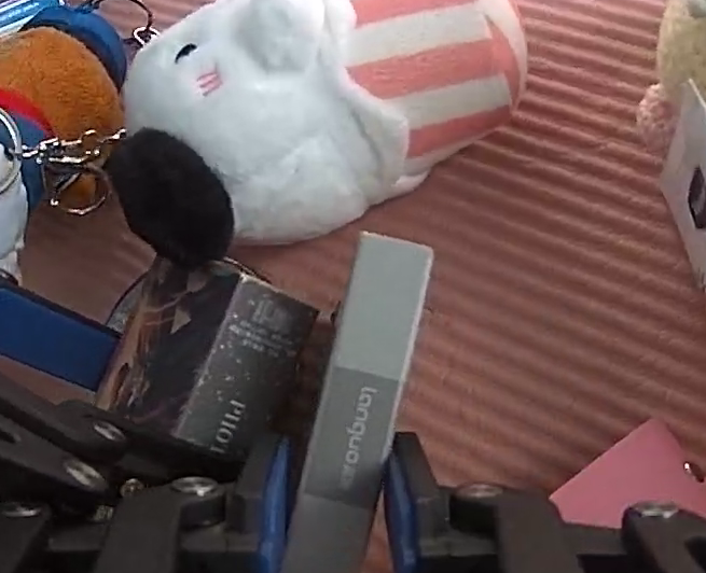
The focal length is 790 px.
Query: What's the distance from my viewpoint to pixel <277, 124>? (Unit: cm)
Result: Roughly 18.9 centimetres.
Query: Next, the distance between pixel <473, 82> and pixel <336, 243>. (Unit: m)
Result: The distance is about 0.068 metres.
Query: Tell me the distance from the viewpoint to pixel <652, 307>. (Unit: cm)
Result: 20.4 centimetres, roughly.
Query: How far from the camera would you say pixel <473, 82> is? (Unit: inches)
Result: Approximately 7.8 inches.
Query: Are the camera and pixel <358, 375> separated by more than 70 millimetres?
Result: Yep.
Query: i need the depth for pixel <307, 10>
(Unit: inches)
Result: Depth: 7.4 inches.
